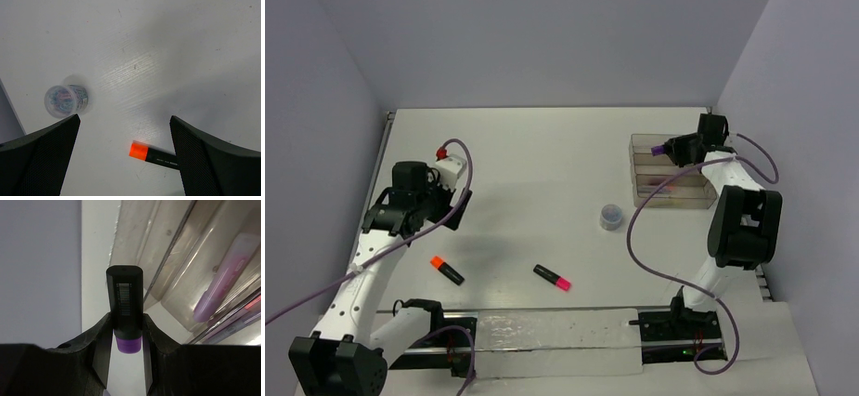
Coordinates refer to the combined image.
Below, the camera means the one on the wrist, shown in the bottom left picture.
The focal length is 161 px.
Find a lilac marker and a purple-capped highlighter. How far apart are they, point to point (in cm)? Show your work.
Lilac marker: pixel (224, 278), depth ≈ 17.2 cm
Purple-capped highlighter: pixel (125, 302), depth ≈ 11.6 cm
Gap in the image plane ≈ 10.7 cm
Depth gap = 17.2 - 11.6 = 5.6 cm
Distance = sqrt(gap in the image plane^2 + depth gap^2) = sqrt(10.7^2 + 5.6^2) = 12.1 cm
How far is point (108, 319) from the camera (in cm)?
12.4
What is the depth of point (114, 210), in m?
0.268
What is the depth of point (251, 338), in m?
0.191
